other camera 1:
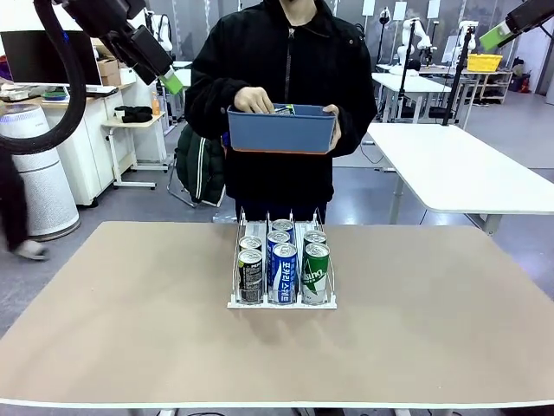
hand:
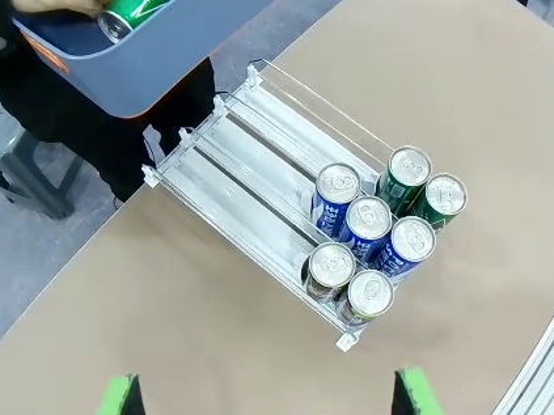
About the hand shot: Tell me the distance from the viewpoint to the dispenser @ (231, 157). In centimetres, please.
69.0 cm
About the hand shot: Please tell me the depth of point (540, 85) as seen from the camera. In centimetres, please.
74.7 cm
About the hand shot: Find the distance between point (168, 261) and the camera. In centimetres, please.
64.1 cm
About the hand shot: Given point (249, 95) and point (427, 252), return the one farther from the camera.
point (249, 95)
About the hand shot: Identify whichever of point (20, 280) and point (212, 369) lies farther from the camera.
point (20, 280)
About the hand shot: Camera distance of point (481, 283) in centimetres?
62.7 cm
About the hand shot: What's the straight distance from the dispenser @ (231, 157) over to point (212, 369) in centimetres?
30.4 cm
